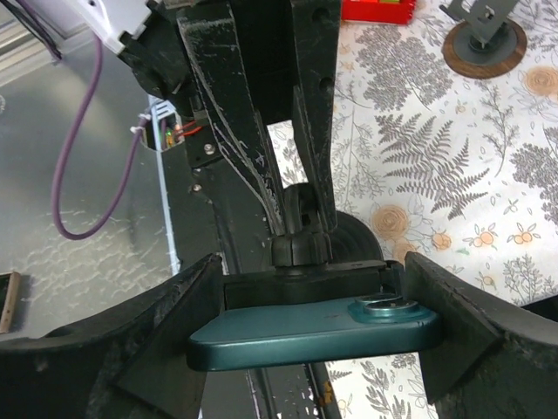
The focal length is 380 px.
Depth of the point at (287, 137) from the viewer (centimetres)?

48.5 cm

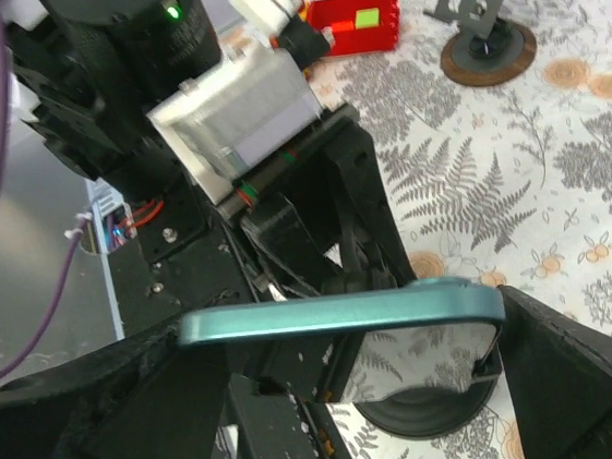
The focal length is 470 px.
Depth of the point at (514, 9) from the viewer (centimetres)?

47.8 cm

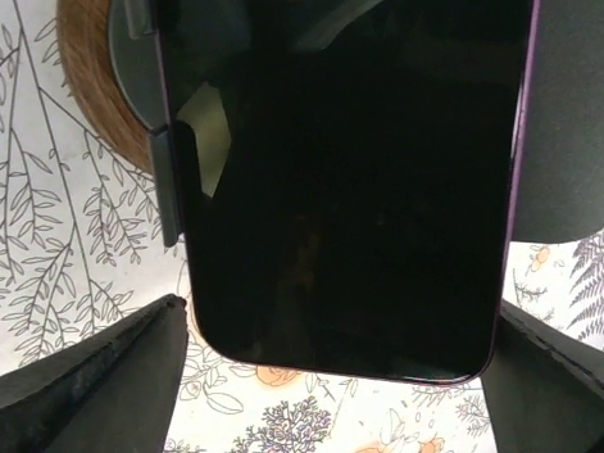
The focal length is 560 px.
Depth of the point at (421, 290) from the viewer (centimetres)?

11.6 cm

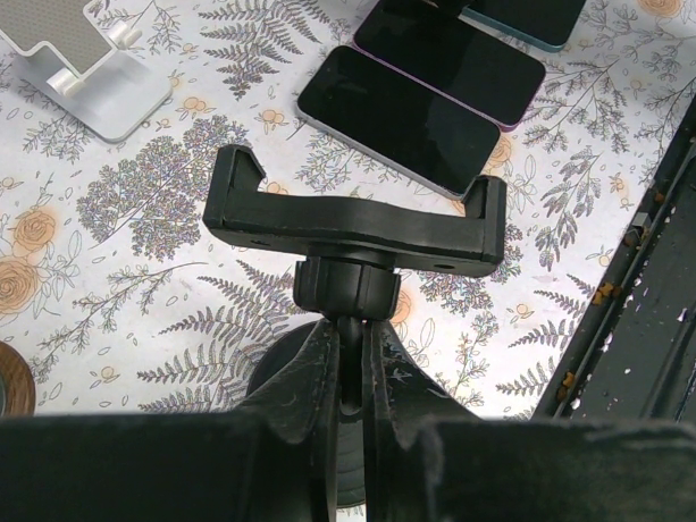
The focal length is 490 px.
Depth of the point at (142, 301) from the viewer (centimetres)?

32.7 cm

